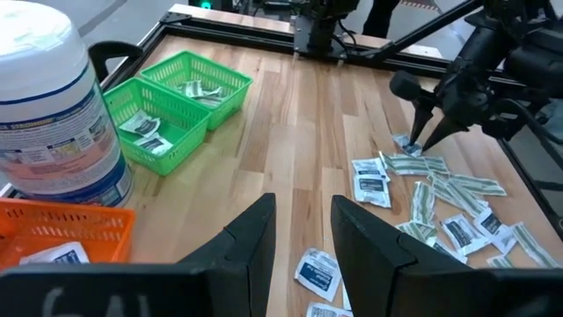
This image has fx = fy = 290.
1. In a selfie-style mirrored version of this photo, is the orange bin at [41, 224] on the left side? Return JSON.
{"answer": "no"}
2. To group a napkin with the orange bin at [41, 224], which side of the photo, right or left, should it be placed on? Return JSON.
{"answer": "left"}
